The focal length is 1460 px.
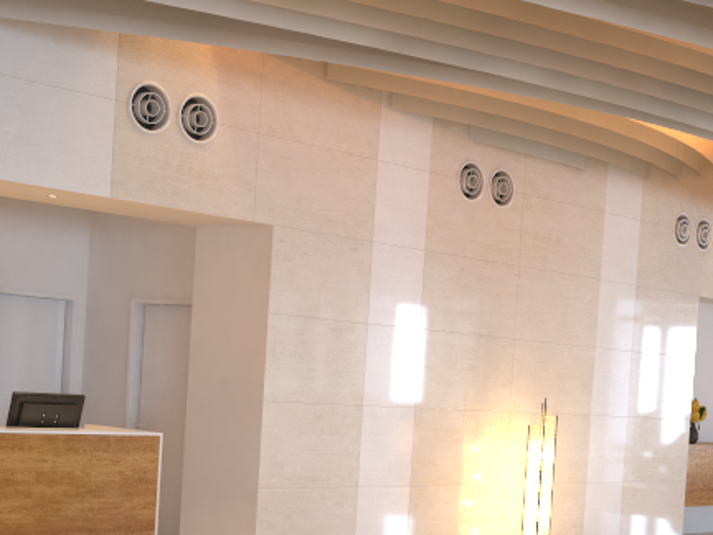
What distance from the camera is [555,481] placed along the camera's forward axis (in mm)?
13428

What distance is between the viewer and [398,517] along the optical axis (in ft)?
39.4

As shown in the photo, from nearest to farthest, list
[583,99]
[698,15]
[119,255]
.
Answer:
[698,15] < [583,99] < [119,255]

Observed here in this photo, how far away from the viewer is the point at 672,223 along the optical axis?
14.7 m

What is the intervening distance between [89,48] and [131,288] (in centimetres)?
303

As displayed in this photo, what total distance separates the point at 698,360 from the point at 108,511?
806cm

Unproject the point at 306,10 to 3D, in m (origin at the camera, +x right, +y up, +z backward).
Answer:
(-0.26, 1.45, -8.72)

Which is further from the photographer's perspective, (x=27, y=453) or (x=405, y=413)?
(x=405, y=413)

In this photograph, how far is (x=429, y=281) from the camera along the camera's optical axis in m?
12.3

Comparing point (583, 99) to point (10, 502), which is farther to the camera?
point (583, 99)

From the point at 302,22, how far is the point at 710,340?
873 centimetres

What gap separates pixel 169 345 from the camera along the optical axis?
40.7ft

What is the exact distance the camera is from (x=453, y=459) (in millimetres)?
12461

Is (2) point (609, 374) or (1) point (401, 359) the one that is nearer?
(1) point (401, 359)

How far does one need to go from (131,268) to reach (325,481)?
2.59 meters

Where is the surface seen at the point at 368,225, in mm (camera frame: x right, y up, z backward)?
(107, 325, -11800)

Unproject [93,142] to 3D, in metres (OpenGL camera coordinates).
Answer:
(-1.68, 0.79, -10.10)

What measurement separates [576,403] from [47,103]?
19.5 feet

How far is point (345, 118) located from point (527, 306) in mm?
2642

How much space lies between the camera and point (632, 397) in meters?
14.3

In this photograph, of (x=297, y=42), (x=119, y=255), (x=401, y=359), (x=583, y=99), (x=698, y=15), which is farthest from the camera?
(x=119, y=255)

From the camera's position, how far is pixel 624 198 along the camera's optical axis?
46.5 feet

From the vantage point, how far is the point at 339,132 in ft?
38.0
